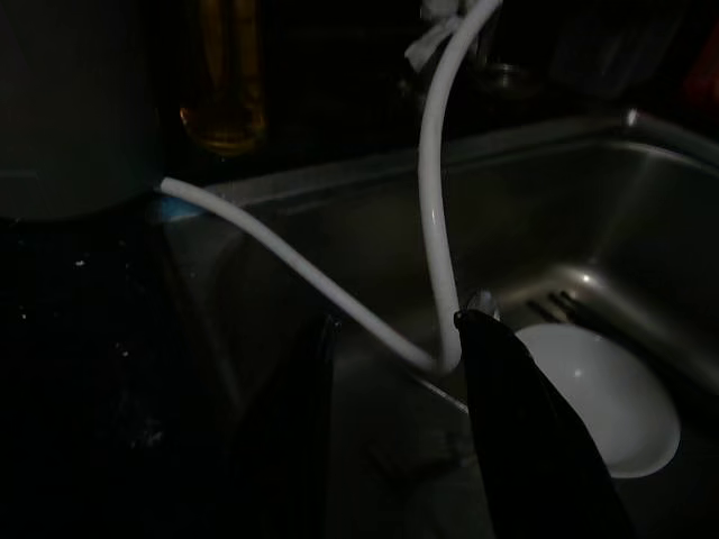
Determine whether the smooth hose at x=433, y=201 is positioned farther from the camera than point x=549, y=302.
no

Which is farther from the spot the photo was taken from, point x=260, y=236 or point x=67, y=297?
point x=260, y=236

Tell me the distance between the camera and point x=65, y=204. I need it in m. Just the number.
0.252

Find the distance between point x=428, y=190 and the camera. I need it in m. Just the number.
0.220

When you look at this picture and think about how far things are from the camera, which would you say is nearer, point x=429, y=423 or point x=572, y=254?
point x=429, y=423

How much is the distance from the smooth hose at x=433, y=201 to point x=67, y=297? I need it in m. Just the number.
0.190

